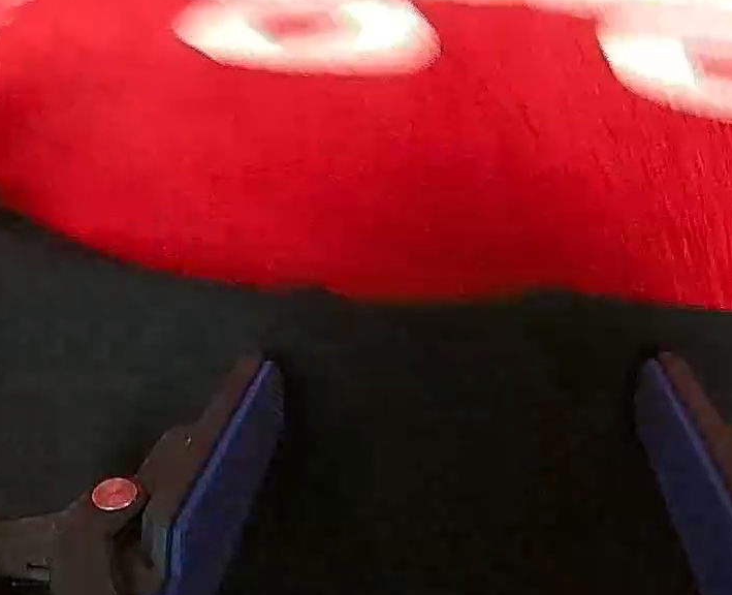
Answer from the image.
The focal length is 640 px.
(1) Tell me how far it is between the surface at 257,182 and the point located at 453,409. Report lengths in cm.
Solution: ~10.8 cm
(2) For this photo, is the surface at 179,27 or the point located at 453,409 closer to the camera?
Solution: The point located at 453,409
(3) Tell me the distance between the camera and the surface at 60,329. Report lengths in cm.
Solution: ~16.7 cm
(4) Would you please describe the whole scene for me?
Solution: A bright red surface fills the upper part of the view, with a very dark area below it. Two open gripper fingers reach in from the lower left and lower right, and nothing is clearly held between them.
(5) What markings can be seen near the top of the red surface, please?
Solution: Blurry white rounded shapes
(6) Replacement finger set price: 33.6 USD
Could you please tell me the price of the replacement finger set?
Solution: The replacement finger set costs 33.6 USD.
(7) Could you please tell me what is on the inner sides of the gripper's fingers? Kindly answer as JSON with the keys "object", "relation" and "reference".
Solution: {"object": "blue pads", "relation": "on", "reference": "gripper fingers"}
